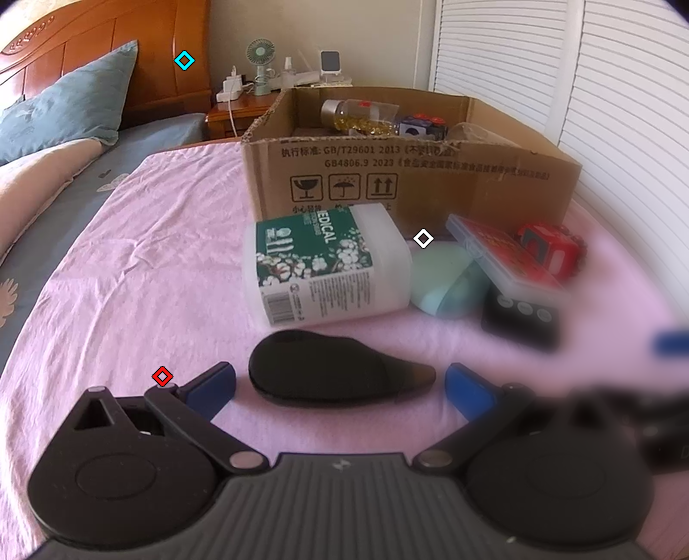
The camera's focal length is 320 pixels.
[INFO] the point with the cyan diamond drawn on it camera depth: 75 cm
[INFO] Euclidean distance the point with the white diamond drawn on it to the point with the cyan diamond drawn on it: 104 cm
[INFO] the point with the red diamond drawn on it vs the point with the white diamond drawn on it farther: The point with the white diamond drawn on it
